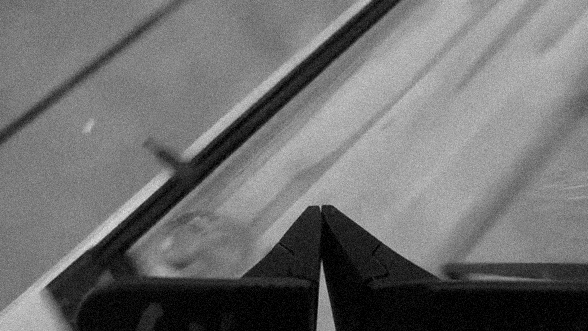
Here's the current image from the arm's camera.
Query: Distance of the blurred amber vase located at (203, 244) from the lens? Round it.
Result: roughly 23 cm
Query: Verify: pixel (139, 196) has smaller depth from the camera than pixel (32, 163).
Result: yes
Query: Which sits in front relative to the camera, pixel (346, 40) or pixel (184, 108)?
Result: pixel (346, 40)
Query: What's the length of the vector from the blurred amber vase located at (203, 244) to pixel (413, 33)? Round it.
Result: roughly 36 cm
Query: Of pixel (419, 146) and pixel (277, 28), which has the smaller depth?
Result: pixel (419, 146)
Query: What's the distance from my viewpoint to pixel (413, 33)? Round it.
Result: roughly 38 cm
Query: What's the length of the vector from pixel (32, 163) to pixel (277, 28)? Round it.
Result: roughly 136 cm
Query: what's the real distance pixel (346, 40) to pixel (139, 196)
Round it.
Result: roughly 31 cm
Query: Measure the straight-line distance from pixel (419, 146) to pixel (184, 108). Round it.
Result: roughly 130 cm
